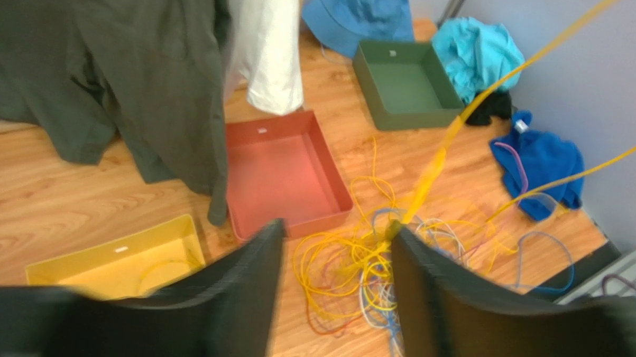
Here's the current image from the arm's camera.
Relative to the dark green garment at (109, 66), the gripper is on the right.
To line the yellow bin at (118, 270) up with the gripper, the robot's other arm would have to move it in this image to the right.
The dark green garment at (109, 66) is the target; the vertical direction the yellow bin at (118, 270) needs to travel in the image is up.
